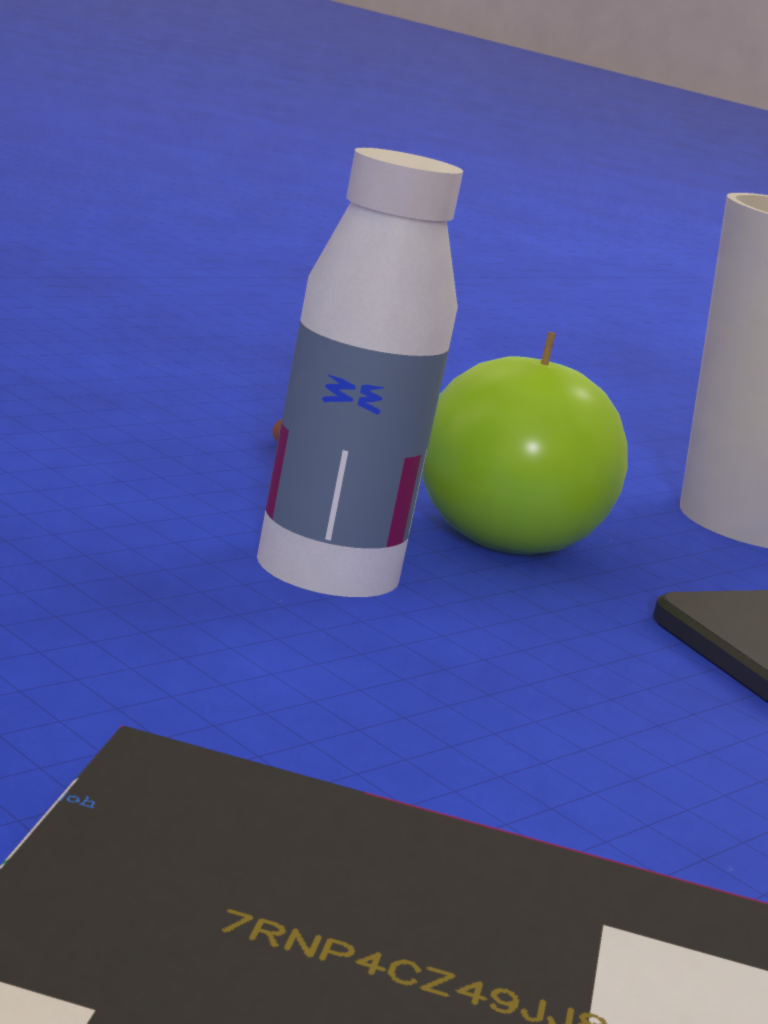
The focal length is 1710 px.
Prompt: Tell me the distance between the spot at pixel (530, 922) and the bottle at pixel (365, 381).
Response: ~0.207 m

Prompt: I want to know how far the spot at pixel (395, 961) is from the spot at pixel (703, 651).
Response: 0.243 m or so.

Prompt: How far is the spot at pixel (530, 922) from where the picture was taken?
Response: That's 0.287 m.

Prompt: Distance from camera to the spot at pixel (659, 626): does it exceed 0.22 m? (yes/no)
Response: yes

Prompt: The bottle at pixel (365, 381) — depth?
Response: Looks like 0.463 m.

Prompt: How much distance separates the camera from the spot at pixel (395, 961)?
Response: That's 0.268 m.

